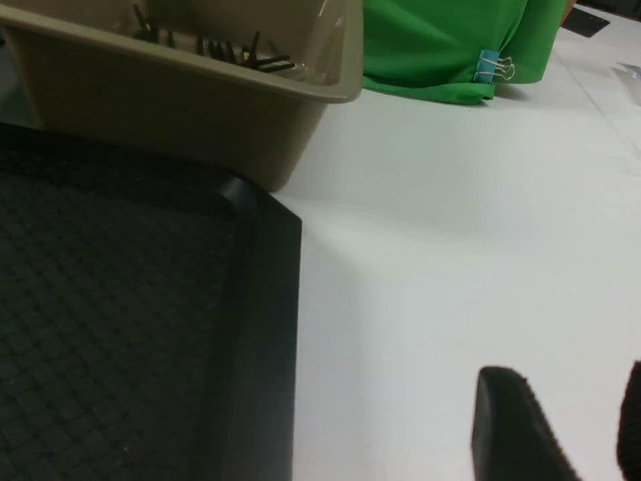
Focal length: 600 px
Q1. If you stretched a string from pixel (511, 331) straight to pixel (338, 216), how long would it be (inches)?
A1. 5.5 inches

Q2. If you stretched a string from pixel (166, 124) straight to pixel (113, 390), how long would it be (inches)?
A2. 7.1 inches

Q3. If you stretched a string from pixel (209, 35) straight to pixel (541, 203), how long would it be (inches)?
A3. 13.6 inches

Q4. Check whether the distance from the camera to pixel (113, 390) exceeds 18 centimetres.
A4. Yes

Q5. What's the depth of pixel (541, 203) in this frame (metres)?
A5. 0.495 metres

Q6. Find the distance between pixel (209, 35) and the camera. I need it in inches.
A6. 23.1 inches

